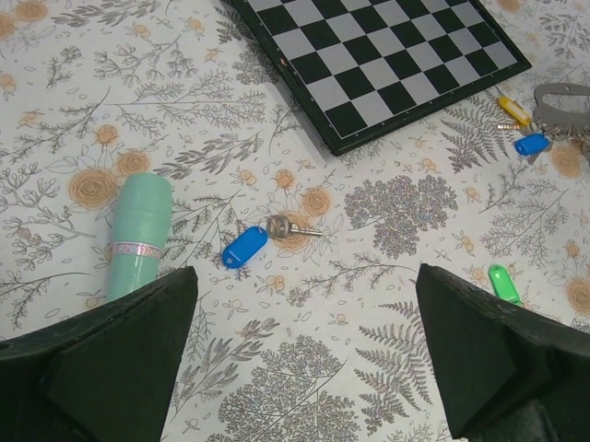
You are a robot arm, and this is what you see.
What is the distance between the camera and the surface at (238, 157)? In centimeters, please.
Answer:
39.7cm
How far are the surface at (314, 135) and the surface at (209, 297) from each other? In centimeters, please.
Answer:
20.0cm
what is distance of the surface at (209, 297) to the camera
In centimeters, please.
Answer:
34.4cm
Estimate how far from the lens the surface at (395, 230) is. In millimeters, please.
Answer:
401mm
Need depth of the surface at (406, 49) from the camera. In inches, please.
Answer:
18.3in
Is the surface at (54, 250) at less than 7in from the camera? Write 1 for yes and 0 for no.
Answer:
0
